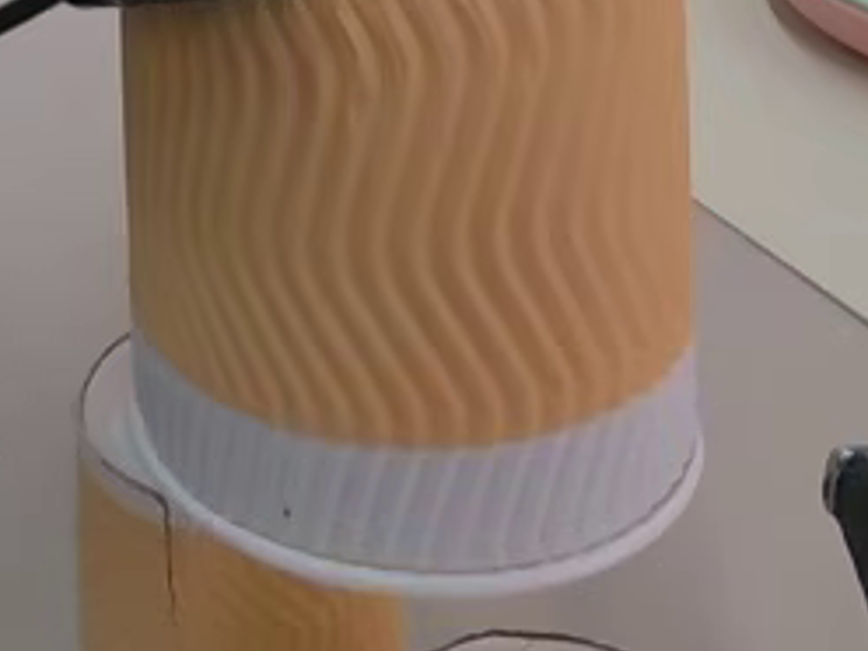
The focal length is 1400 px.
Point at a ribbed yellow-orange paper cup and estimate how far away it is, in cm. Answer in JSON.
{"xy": [400, 127], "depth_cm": 13.6}
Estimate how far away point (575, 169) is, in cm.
13.8
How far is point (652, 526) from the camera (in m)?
0.17
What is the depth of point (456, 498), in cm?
15.3
